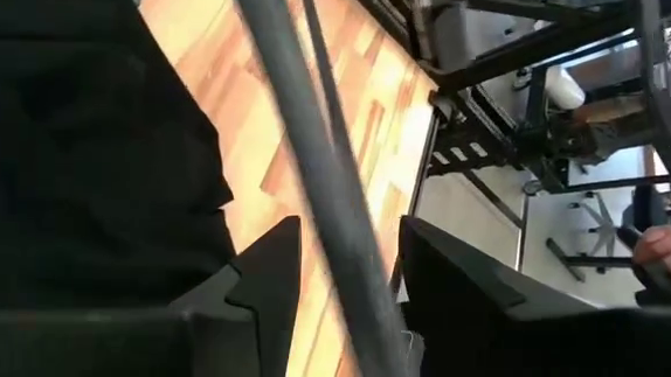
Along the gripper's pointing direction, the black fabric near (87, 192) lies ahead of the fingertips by 12.7cm.
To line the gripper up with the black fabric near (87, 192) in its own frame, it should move 16.1cm to the left and 4.1cm down.
